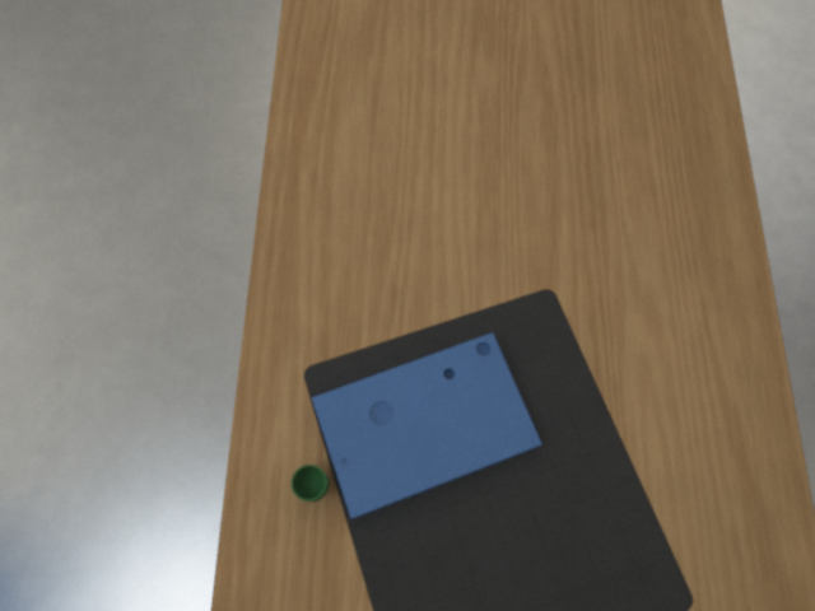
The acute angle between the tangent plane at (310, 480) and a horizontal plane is 0°.
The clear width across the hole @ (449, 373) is 11 mm.
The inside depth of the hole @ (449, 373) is 11 mm.
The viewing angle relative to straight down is 20°.
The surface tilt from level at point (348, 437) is 0°.
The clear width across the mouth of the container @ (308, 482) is 29 mm.
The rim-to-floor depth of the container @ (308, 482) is 21 mm.
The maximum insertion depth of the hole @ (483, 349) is 7 mm.
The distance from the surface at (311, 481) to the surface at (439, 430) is 127 mm.
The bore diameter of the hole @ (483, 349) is 14 mm.
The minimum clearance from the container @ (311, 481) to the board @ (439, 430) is 9 mm.
